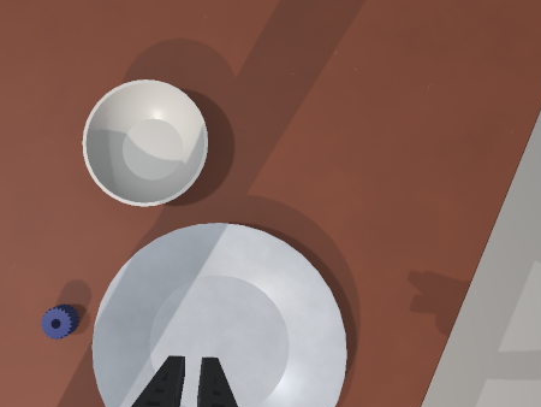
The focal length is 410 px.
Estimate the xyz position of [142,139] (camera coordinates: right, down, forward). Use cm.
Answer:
(-11.6, -5.8, 36.0)

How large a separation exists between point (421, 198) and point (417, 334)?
119 mm

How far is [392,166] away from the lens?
0.38 meters

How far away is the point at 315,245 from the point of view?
368mm

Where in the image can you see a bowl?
(144, 142)

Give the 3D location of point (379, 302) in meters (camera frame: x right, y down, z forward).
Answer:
(0.094, 0.087, 0.368)

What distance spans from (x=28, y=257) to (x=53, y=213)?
0.05 metres

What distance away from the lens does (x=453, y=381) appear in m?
1.31

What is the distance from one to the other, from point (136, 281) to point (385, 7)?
0.33 metres

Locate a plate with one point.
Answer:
[233, 320]

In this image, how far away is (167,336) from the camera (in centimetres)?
35.2

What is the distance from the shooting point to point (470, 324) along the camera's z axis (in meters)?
1.32

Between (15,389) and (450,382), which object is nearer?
(15,389)

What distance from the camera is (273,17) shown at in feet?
1.24

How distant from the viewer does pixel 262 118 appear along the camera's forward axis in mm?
372

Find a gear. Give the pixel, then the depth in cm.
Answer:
[59, 322], 34.8 cm

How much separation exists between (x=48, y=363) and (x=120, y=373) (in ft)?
0.24

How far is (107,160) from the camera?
0.35 m
